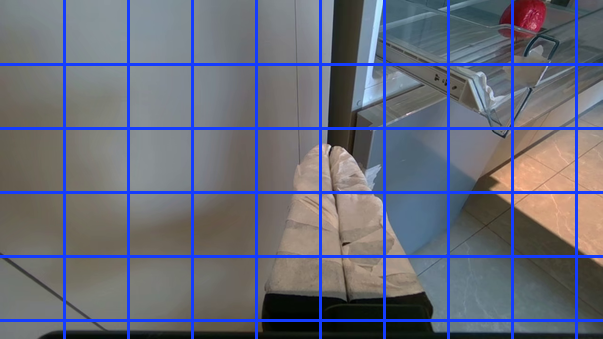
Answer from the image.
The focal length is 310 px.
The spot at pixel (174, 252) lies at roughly 58.3 cm from the camera.
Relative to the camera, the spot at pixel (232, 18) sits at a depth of 37.6 cm.
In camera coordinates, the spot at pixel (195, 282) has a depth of 67.9 cm.
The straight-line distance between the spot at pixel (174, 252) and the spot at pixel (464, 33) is 76.6 cm.
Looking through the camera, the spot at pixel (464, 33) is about 68.9 cm away.
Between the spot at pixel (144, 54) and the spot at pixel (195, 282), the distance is 50.6 cm.
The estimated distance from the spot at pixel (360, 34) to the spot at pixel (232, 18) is 20.7 cm.
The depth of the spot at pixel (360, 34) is 48.3 cm.
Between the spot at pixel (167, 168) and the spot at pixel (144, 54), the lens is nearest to the spot at pixel (144, 54).
